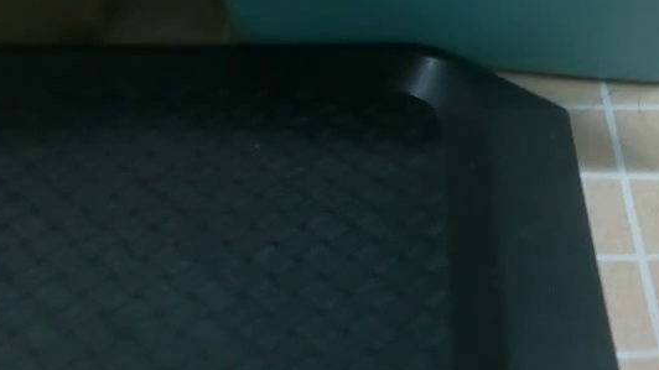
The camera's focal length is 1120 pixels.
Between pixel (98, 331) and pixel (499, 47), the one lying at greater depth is pixel (499, 47).
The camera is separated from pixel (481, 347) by 29.4 centimetres.
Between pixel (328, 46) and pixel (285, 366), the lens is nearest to pixel (285, 366).
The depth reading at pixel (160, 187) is 37.6 centimetres.
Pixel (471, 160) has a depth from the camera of 35.4 centimetres.
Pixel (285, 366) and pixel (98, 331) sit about 5.6 centimetres from each other.
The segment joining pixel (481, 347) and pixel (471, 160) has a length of 7.9 centimetres.
